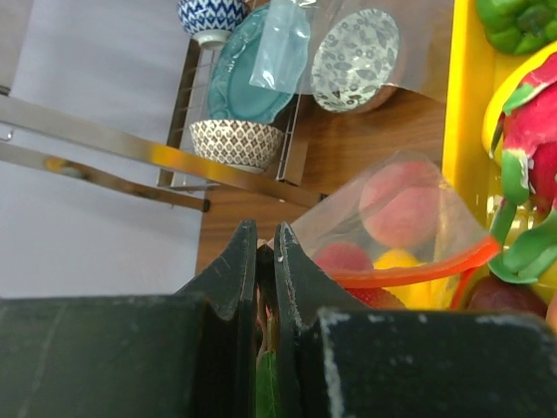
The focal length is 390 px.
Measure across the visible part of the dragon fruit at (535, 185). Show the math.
Physical span ≈ 15.1 cm
Edge pixels: (534, 282), (538, 68)
Apparent span = √((538 - 534)² + (282 - 68)²) = 214 px
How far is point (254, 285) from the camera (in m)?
0.089
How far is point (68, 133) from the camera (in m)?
0.297
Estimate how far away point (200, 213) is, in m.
0.685
